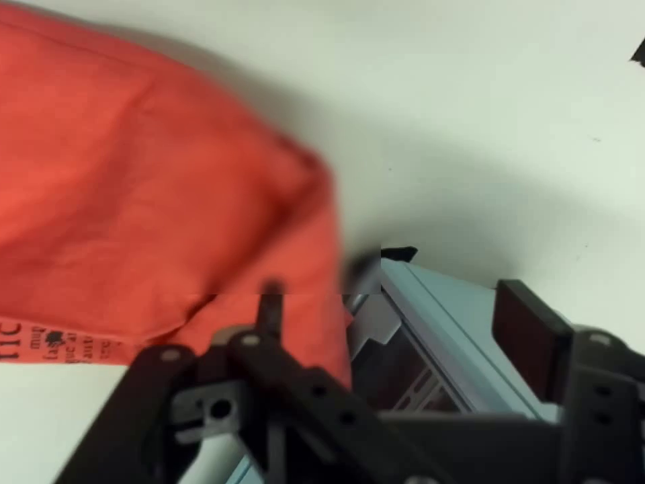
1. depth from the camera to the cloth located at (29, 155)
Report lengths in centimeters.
19.0 cm.
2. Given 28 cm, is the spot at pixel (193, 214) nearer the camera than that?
yep
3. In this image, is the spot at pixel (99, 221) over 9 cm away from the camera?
yep
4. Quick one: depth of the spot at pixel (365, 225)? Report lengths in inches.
The depth is 11.7 in.
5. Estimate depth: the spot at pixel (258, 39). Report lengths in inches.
It's about 8.5 in away.
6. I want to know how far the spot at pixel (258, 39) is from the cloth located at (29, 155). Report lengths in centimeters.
It's about 10.6 cm.
